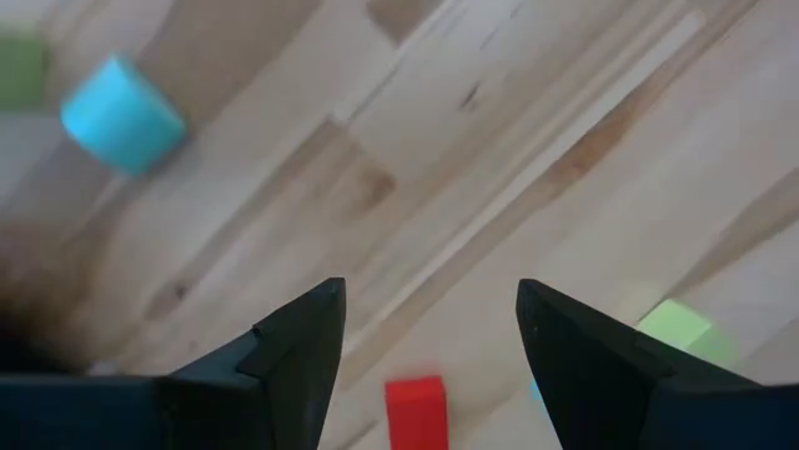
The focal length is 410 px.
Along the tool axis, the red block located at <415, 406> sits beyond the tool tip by 0.070 metres.
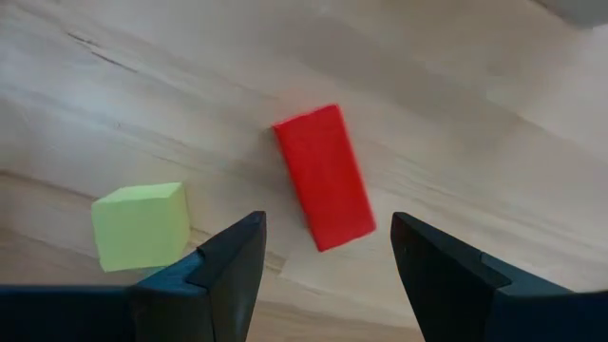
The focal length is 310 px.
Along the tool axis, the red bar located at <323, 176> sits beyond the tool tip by 0.025 metres.
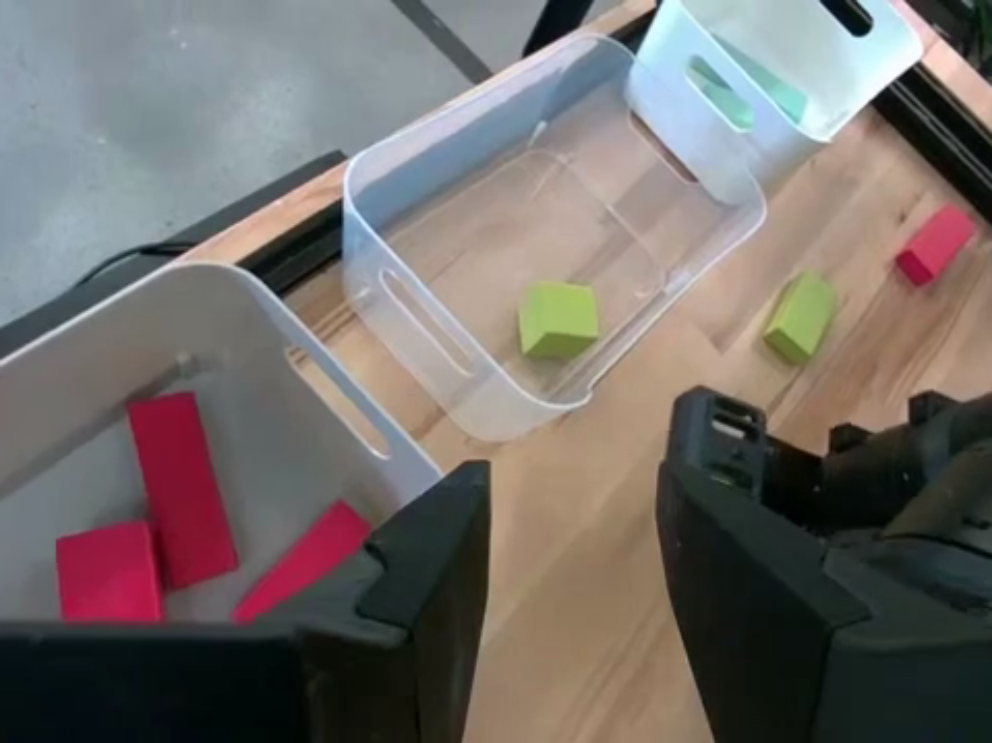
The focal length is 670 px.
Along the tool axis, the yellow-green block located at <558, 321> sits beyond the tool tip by 0.226 metres.
